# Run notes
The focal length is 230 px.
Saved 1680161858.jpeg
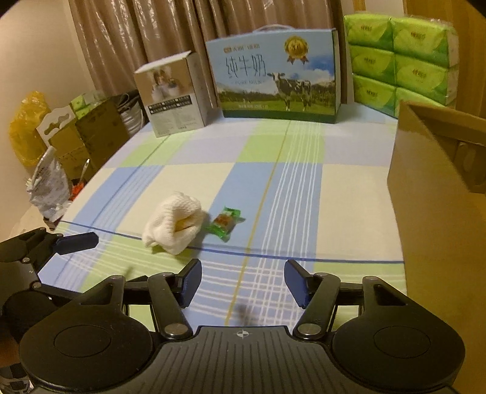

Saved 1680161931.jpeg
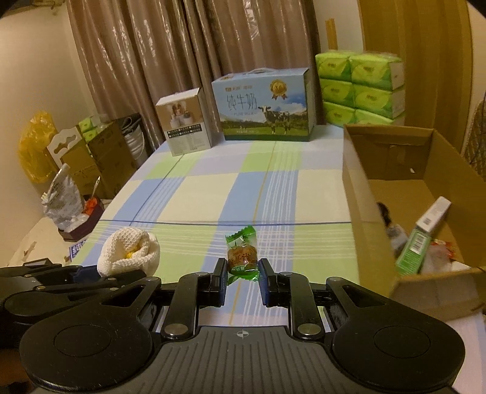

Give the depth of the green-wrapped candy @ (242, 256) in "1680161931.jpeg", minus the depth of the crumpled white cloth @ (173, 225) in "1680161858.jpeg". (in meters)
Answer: -0.098 m.
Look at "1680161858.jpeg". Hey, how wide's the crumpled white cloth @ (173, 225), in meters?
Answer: About 0.058 m.
